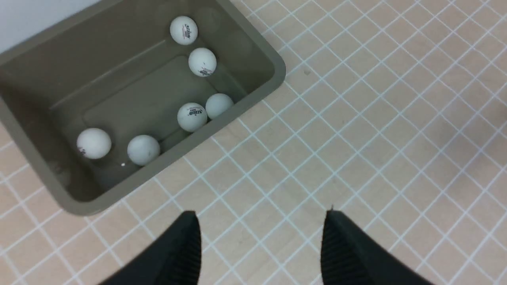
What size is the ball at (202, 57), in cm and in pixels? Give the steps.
Actual size: about 4.0 cm
Edge pixels: (202, 48), (202, 76)
Apparent size = 76 - 48 = 28 px
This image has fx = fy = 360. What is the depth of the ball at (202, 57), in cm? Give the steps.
Depth = focal length * actual size / apparent size = 360 * 4.0 / 28 = 51.4 cm
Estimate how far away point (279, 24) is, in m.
0.576
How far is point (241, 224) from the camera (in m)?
0.461
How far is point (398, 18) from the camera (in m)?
0.600
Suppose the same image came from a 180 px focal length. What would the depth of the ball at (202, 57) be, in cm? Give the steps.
Depth = focal length * actual size / apparent size = 180 * 4.0 / 28 = 25.7 cm
